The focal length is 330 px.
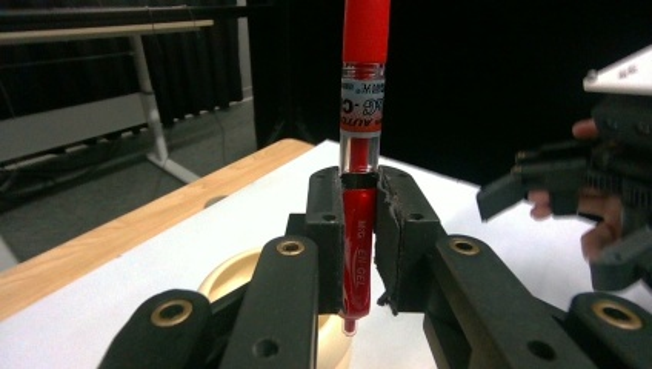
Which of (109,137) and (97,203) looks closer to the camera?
(97,203)

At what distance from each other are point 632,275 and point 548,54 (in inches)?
36.63

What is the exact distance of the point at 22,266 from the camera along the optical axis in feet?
1.205

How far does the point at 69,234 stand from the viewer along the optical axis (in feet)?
4.258

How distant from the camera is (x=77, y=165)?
1.742m

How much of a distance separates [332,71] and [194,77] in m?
1.319

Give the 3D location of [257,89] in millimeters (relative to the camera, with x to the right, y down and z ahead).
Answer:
(-303, -421, 1479)

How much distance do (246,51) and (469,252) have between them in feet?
9.089

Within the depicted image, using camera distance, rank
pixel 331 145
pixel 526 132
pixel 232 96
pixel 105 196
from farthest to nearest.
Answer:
pixel 232 96 > pixel 105 196 > pixel 526 132 > pixel 331 145

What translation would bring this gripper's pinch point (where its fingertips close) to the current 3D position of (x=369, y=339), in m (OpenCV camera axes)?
(0.029, 0.126, 0.176)

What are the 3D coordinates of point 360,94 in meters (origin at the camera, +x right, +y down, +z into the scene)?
(0.009, -0.024, 0.089)

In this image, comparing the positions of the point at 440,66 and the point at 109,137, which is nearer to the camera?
the point at 440,66

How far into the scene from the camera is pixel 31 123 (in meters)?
1.316

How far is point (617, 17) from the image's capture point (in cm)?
79.4

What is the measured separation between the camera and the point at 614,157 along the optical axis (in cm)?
22.4

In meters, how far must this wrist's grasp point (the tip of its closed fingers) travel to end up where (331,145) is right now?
0.520

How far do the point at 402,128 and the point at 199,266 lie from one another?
99.2 centimetres

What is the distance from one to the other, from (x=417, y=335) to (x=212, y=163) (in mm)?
1694

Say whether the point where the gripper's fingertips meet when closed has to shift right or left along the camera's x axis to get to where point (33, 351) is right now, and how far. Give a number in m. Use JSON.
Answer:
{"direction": "left", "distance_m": 0.245}

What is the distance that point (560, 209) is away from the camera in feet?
0.827

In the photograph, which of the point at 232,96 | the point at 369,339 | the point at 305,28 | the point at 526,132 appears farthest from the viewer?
the point at 232,96

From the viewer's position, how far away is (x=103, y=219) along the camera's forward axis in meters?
1.383

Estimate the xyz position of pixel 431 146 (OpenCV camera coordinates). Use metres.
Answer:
(0.366, -0.132, 1.159)

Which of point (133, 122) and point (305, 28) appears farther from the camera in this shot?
point (133, 122)

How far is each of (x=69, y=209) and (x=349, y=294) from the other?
1731 mm

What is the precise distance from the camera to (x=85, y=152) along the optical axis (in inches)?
73.24

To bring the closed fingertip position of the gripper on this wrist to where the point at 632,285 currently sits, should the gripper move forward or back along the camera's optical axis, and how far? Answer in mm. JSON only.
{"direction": "forward", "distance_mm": 59}
